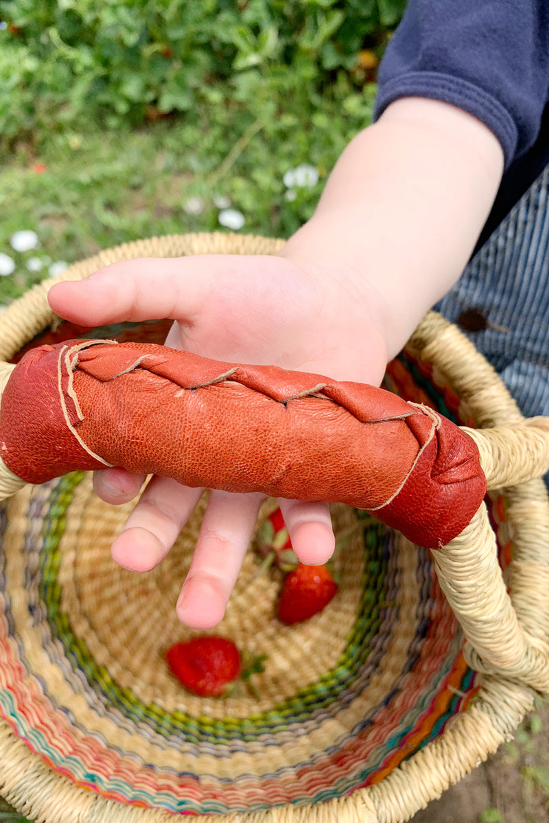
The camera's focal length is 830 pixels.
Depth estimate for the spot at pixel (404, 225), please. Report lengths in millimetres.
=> Estimated at 298 millimetres.
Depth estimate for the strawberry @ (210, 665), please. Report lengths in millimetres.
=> Estimated at 333 millimetres.
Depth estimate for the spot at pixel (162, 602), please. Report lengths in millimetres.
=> Estimated at 360 millimetres.
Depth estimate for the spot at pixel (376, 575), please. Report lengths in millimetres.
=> Estimated at 354 millimetres.
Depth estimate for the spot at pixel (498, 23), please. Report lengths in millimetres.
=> Estimated at 307 millimetres.
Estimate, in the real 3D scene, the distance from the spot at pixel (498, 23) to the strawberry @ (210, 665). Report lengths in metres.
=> 0.270 metres or so.
